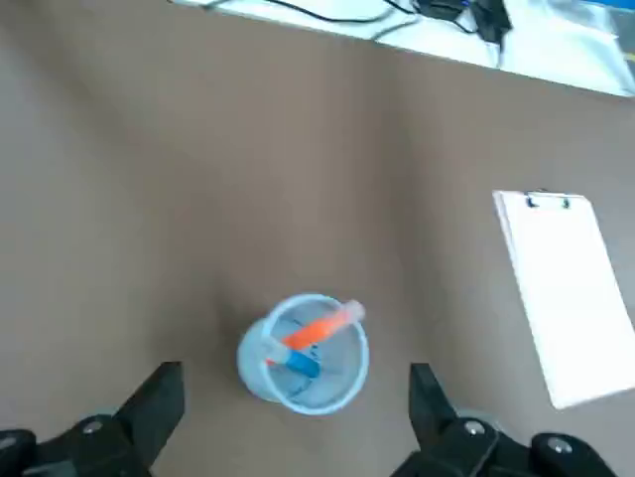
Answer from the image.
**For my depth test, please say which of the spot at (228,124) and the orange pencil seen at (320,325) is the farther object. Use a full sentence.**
In this photo, of the spot at (228,124) and the orange pencil seen at (320,325), the more distant one is the spot at (228,124).

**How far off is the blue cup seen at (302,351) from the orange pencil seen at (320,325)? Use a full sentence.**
In the real scene, the orange pencil seen at (320,325) and the blue cup seen at (302,351) are separated by 45 millimetres, point to point.

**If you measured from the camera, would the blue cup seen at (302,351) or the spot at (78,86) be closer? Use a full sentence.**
Between the blue cup seen at (302,351) and the spot at (78,86), the lens is nearest to the blue cup seen at (302,351).

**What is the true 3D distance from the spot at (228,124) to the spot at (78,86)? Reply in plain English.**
Straight-line distance, the spot at (228,124) to the spot at (78,86): 152 millimetres.

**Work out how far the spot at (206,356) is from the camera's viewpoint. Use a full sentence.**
In camera coordinates, the spot at (206,356) has a depth of 358 millimetres.

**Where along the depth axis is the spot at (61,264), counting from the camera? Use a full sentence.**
From the lens, the spot at (61,264) is about 336 millimetres away.

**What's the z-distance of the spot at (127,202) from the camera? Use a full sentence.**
The depth at the spot at (127,202) is 373 millimetres.

